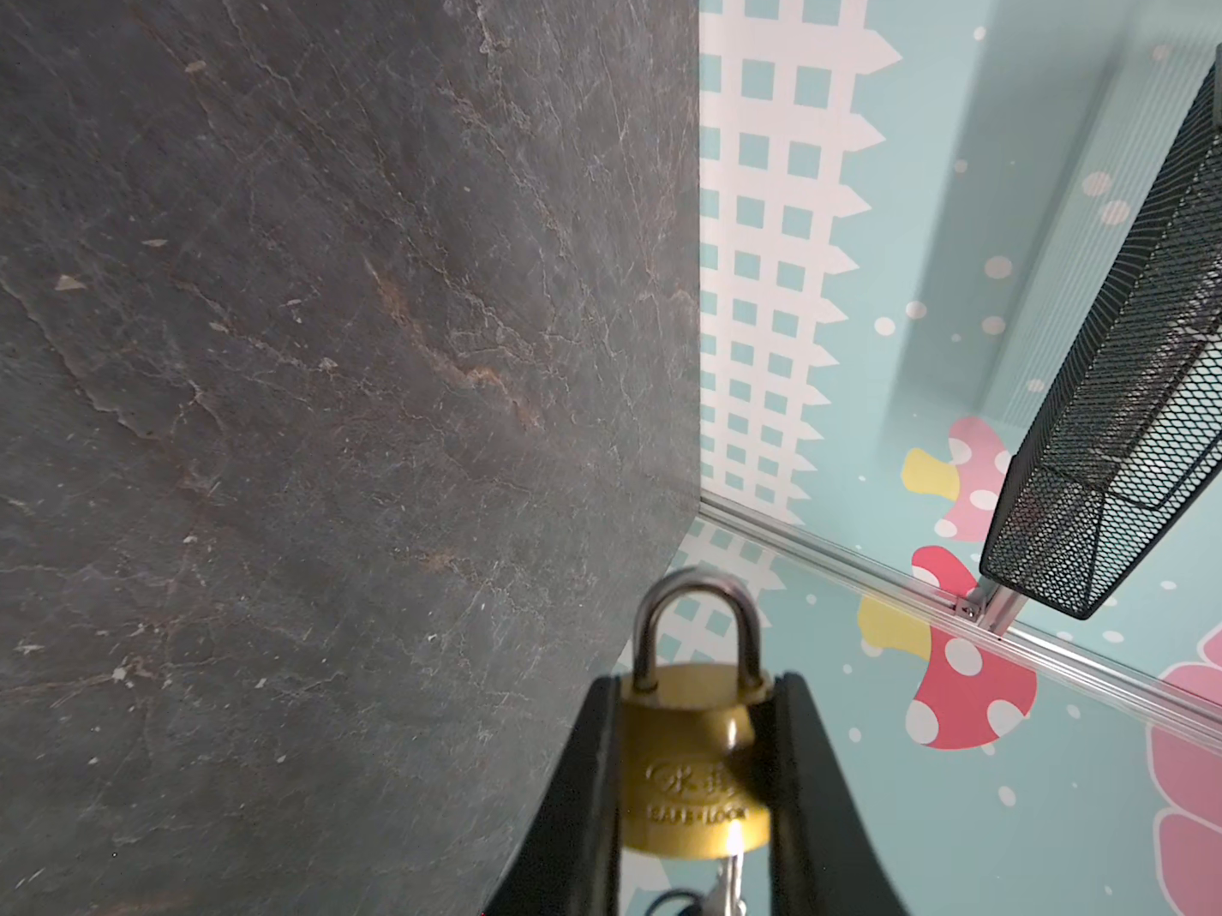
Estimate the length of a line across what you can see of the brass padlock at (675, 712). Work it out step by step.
Physical size ≈ 1.8 cm
Opposite edges: (621, 712), (749, 714)
Size in pixels = √((749 − 621)² + (714 − 712)²) = 128 px
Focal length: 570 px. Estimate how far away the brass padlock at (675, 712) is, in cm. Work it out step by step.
Distance = focal length × physical size ÷ size in pixels = 570 × 1.8 ÷ 128 = 8.0 cm
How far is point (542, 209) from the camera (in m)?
0.35
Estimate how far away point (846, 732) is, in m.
0.71
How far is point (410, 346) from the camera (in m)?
0.29
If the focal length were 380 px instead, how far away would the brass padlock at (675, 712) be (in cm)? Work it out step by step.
Distance = focal length × physical size ÷ size in pixels = 380 × 1.8 ÷ 128 = 5.3 cm
